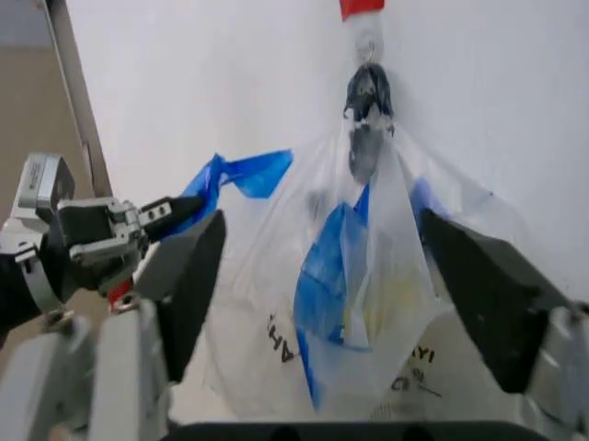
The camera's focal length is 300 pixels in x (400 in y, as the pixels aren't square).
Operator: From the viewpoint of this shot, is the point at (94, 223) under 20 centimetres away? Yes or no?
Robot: No
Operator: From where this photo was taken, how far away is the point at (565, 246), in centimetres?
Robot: Around 30.7 centimetres.
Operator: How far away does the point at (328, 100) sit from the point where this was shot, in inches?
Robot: 17.0 inches, roughly.
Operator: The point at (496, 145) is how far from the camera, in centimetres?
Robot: Approximately 32.6 centimetres.
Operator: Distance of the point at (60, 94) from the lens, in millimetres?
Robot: Approximately 1809 millimetres.
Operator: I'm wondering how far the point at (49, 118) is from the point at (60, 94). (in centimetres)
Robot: About 13.5 centimetres, straight-line.
